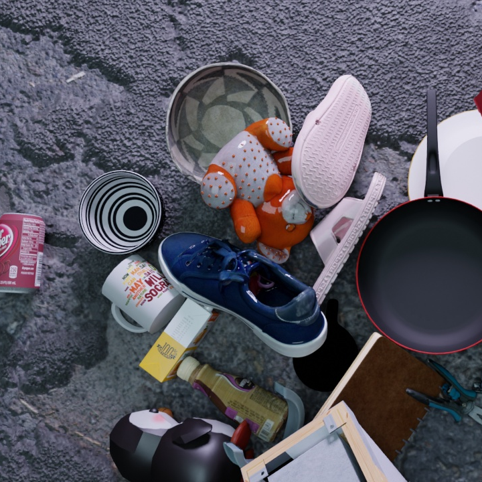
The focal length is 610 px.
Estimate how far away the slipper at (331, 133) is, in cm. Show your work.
Edges: (354, 76), (308, 204)
True span across the line of sight ≈ 18.9 cm
Span in the image = √((354 - 308)² + (204 - 76)²) = 136 px
Depth = focal length × true span / span in the image = 610 × 18.9 / 136 = 84.8 cm
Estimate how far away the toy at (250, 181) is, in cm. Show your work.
Edges: (221, 148), (306, 236)
True span across the line of sight ≈ 16.7 cm
Span in the image = √((306 - 221)² + (236 - 148)²) = 122 px
Depth = focal length × true span / span in the image = 610 × 16.7 / 122 = 83.5 cm
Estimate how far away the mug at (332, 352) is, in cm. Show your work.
Edges: (338, 303), (296, 375)
True span across the line of sight ≈ 11.4 cm
Span in the image = √((338 - 296)² + (375 - 303)²) = 83 px
Depth = focal length × true span / span in the image = 610 × 11.4 / 83 = 83.8 cm
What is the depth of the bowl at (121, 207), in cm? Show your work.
Edges: (78, 212), (163, 212)
True span across the line of sight ≈ 12.4 cm
Span in the image = 163 - 78 = 85 px
Depth = focal length × true span / span in the image = 610 × 12.4 / 85 = 89.0 cm
